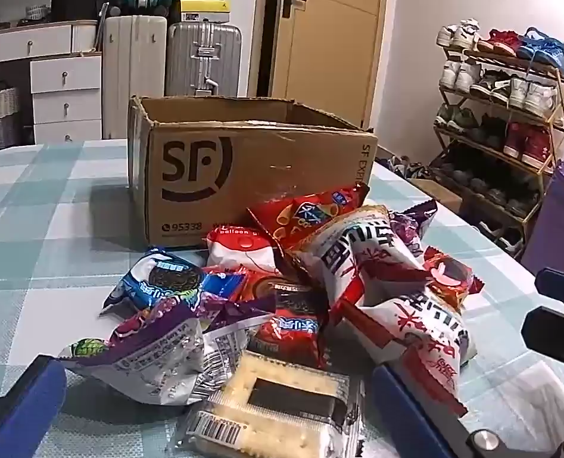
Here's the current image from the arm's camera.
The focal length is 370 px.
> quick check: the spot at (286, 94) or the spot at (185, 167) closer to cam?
spot at (185, 167)
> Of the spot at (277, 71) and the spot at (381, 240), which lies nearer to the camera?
spot at (381, 240)
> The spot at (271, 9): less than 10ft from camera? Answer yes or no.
Yes
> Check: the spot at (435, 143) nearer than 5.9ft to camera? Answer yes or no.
No
